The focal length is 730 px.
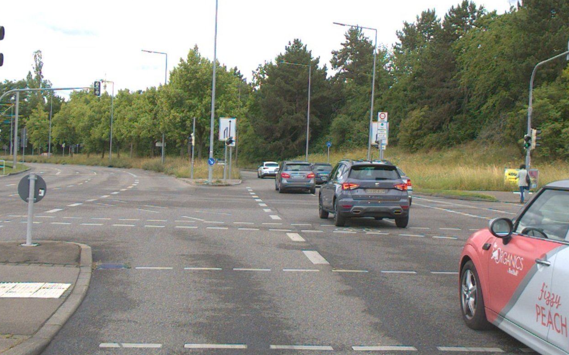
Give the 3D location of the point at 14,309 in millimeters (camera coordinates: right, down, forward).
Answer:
(-2578, 1203, 6942)

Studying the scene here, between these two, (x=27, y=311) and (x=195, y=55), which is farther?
(x=195, y=55)

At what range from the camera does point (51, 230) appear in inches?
583

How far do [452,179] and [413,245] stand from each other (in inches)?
1141

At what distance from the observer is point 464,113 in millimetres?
70703

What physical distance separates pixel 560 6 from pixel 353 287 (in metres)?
50.2

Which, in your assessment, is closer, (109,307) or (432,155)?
(109,307)

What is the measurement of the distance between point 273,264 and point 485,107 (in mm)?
54655

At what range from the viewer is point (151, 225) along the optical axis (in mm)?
16457

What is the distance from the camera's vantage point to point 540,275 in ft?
18.1

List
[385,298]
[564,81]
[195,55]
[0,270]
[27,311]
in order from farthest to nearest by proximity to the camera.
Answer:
[195,55] → [564,81] → [0,270] → [385,298] → [27,311]

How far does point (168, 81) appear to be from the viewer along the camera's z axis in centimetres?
7145

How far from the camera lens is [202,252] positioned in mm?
11599

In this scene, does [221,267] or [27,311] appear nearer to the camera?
[27,311]

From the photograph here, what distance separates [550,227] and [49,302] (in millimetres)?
4728

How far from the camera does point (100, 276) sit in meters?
9.17

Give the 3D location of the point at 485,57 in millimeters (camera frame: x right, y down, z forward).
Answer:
(16525, -9390, 61134)

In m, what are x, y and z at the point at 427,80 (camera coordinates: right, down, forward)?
(13.87, -9.02, 71.92)

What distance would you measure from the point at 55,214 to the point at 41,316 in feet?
40.8

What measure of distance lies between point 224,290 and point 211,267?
5.52ft

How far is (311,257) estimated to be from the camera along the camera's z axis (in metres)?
11.4

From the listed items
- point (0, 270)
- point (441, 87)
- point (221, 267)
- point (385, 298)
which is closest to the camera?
point (385, 298)

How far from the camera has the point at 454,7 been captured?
236 ft
